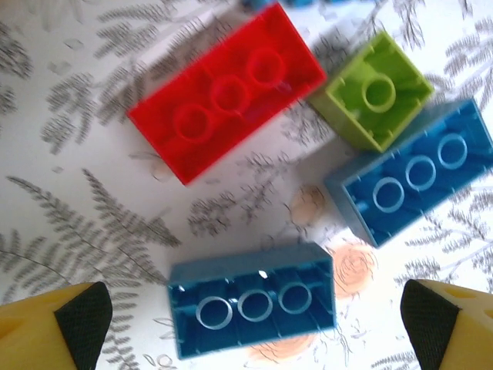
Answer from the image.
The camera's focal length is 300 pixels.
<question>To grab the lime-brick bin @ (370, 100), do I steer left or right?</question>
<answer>right</answer>
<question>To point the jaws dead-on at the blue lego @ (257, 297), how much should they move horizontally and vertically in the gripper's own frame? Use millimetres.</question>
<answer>right: 2 mm; down: 20 mm</answer>
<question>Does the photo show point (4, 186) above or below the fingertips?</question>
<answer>above</answer>
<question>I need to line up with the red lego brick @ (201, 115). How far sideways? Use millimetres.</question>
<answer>left: 19 mm</answer>
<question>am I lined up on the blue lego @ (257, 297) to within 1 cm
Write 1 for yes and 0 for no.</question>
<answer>0</answer>
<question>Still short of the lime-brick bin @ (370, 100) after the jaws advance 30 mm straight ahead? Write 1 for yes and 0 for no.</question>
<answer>1</answer>
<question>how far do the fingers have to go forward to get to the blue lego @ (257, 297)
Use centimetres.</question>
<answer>approximately 1.9 cm</answer>
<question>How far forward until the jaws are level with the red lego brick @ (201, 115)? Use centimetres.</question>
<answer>approximately 3.6 cm</answer>
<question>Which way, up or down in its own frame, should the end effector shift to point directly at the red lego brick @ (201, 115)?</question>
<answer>up</answer>
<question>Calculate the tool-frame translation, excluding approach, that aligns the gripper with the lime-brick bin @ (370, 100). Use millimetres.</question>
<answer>right: 47 mm; up: 50 mm</answer>
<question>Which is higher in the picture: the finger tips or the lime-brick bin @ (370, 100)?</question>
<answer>the lime-brick bin @ (370, 100)</answer>
